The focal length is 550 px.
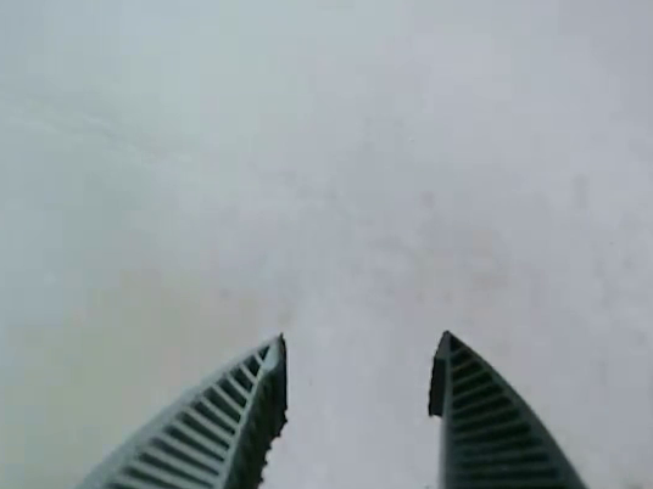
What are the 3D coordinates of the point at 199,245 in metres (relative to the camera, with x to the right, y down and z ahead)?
(-0.050, 0.000, 0.218)

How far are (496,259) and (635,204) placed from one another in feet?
0.19

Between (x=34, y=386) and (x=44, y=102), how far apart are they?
12.0 centimetres

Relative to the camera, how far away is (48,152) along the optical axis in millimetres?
230

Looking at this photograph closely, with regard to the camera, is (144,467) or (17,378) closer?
(144,467)

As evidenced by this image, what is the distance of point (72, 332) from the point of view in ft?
0.68

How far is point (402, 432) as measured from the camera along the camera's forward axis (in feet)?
0.65

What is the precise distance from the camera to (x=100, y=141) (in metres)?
0.23

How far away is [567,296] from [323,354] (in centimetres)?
9.3

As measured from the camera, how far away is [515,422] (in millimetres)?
104

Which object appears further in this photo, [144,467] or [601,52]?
[601,52]

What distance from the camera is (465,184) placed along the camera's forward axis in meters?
0.22

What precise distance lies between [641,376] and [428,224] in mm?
91

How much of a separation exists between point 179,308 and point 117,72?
0.11 meters

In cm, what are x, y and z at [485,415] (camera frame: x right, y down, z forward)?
(3.0, 3.2, 10.6)

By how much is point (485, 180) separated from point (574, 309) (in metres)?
0.06

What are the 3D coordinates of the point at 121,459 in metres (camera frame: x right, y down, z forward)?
(-0.035, 0.037, 0.094)

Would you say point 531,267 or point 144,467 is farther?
point 531,267

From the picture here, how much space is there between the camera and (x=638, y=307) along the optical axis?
209 millimetres

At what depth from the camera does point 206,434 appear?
0.331ft

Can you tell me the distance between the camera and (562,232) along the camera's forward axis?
0.22 metres
